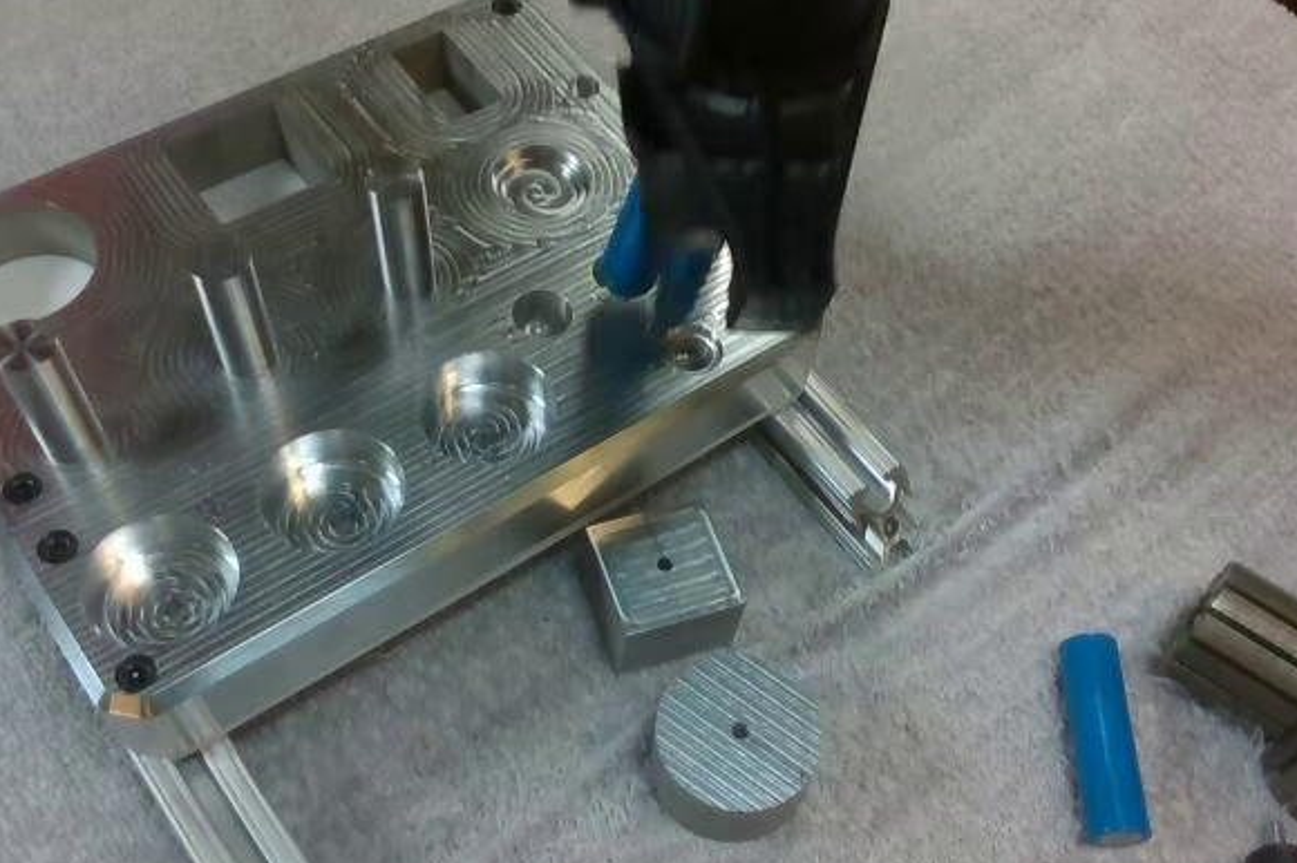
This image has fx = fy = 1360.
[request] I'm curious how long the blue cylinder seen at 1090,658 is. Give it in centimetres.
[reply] 6.6 cm
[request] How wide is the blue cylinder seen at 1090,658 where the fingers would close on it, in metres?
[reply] 0.018 m
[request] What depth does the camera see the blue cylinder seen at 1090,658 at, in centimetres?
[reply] 43.0 cm
